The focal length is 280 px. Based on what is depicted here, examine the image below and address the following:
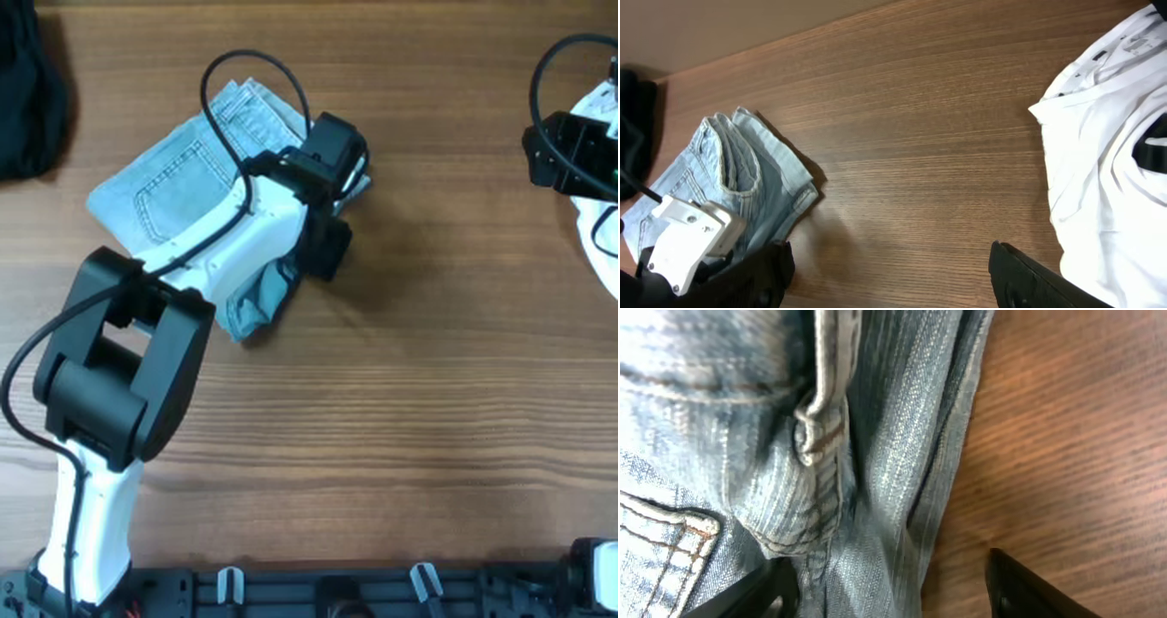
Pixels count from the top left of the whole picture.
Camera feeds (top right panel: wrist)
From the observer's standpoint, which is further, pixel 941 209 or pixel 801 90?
pixel 801 90

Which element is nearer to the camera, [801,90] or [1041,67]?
[1041,67]

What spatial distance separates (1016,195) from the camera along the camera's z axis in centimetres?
26.0

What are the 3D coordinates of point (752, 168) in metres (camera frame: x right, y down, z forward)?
(-0.179, 0.020, 0.358)

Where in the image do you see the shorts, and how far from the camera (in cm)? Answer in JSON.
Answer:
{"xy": [758, 175], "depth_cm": 34.8}

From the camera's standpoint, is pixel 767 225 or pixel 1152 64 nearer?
pixel 1152 64

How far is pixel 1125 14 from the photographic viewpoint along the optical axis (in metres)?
0.270

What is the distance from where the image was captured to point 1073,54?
0.278 m

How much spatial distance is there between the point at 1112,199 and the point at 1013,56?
0.170 meters

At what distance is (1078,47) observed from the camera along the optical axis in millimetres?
278

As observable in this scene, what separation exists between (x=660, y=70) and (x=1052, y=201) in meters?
0.717

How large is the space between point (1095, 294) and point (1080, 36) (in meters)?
0.240

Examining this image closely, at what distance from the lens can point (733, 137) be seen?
1.247ft

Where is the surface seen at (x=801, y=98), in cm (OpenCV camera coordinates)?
(-13.1, -8.0, 40.5)

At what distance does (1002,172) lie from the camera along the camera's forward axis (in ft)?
0.889

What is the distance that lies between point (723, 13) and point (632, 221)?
1.195 ft

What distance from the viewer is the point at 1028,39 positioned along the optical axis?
0.300 metres

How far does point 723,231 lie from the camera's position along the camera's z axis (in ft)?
0.808
